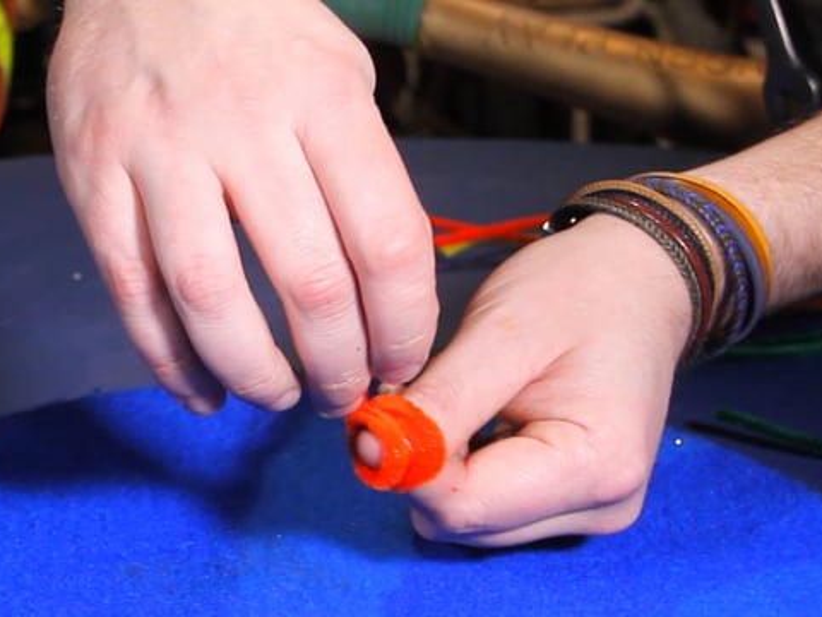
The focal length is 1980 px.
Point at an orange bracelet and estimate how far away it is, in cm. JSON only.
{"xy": [733, 213], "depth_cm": 58.1}
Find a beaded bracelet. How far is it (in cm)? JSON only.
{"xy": [692, 247], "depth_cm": 56.3}
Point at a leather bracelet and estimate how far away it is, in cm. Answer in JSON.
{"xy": [656, 235], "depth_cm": 56.3}
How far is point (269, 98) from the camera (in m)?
0.449
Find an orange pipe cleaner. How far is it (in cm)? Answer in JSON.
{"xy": [396, 443], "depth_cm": 47.5}
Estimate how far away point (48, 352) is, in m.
0.641
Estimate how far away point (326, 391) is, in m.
0.481
